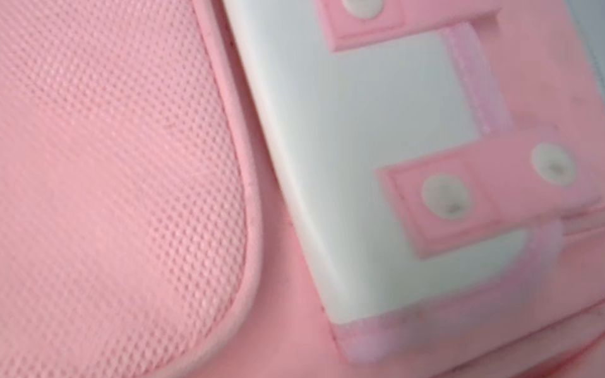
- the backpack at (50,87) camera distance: 96 mm
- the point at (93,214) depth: 92 mm
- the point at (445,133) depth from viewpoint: 141 mm
